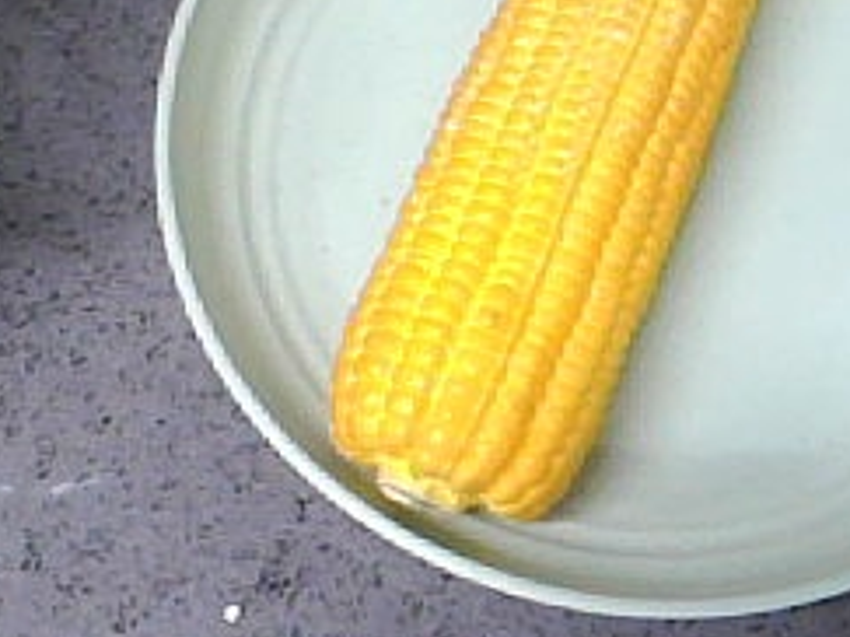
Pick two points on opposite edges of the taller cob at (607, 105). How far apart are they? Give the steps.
Physical size ≈ 4.7 cm
Endpoints: (473, 53), (707, 144)
Size in pixels = √((707 − 473)² + (144 − 53)²) = 251 px
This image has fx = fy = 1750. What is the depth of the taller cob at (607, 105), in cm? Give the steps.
Depth = focal length × physical size / size in pixels = 1750 × 4.7 / 251 = 32.8 cm
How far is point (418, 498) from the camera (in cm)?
31.4
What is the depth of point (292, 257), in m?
0.35
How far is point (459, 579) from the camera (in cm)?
34.1
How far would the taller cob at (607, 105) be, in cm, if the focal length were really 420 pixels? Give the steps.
Depth = focal length × physical size / size in pixels = 420 × 4.7 / 251 = 7.9 cm
